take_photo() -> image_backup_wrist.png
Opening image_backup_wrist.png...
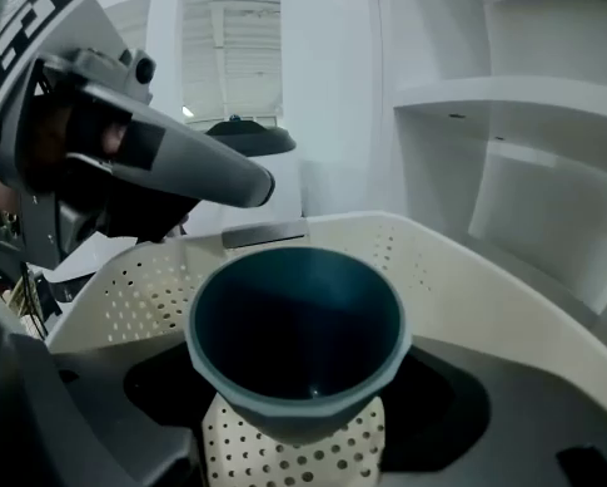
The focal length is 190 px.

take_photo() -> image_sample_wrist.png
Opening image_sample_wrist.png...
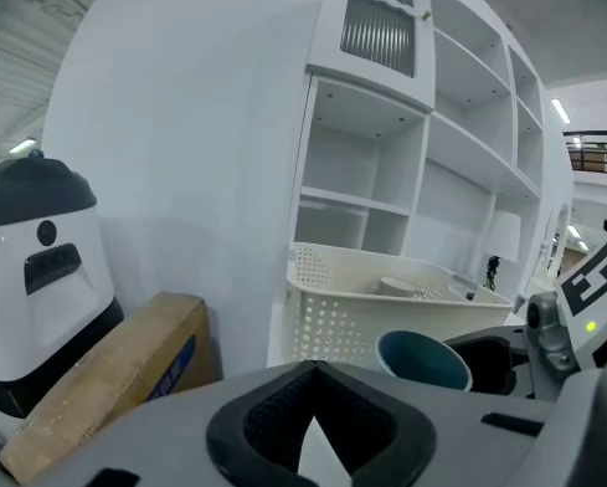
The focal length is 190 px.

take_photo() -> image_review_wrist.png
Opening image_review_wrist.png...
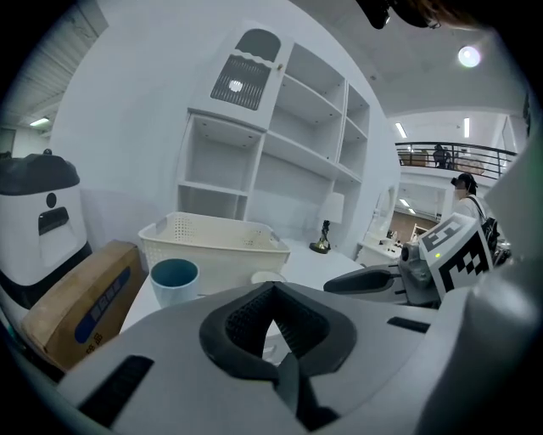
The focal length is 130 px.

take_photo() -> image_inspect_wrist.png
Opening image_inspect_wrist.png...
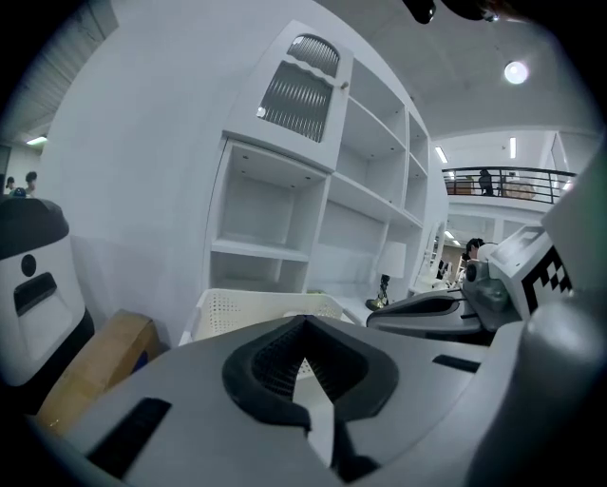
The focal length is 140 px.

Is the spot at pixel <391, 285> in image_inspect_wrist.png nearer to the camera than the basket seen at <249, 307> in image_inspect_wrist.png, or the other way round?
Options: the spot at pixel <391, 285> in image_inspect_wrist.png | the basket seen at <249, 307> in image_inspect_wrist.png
the basket seen at <249, 307> in image_inspect_wrist.png
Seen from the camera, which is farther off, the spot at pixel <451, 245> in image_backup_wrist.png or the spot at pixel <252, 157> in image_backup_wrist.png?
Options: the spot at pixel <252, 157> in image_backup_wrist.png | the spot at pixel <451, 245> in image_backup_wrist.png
the spot at pixel <252, 157> in image_backup_wrist.png
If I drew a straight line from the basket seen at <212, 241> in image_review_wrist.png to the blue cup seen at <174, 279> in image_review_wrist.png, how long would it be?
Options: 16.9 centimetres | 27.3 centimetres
27.3 centimetres
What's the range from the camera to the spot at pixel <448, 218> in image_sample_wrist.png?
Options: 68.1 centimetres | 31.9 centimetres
68.1 centimetres
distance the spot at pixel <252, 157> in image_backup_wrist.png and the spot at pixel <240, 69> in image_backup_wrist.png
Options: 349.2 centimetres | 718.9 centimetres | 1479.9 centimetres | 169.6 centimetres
349.2 centimetres
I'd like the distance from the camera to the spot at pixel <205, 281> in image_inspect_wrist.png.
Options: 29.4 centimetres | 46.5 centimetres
29.4 centimetres
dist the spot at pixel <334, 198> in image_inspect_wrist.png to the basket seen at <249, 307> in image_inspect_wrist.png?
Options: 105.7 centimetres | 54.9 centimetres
54.9 centimetres
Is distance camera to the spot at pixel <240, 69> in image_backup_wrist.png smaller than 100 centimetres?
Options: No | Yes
No
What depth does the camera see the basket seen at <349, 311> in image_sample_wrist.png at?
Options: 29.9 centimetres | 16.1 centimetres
16.1 centimetres
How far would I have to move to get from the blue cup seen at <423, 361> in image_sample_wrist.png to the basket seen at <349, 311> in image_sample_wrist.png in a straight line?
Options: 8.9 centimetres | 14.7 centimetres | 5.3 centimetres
8.9 centimetres
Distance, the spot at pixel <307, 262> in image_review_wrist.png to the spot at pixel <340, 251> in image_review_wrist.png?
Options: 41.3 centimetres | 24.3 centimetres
41.3 centimetres
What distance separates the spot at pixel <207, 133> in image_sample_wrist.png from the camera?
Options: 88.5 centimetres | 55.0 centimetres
55.0 centimetres
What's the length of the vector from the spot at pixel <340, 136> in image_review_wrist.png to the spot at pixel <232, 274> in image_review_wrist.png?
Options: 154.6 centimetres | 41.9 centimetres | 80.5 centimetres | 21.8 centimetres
80.5 centimetres
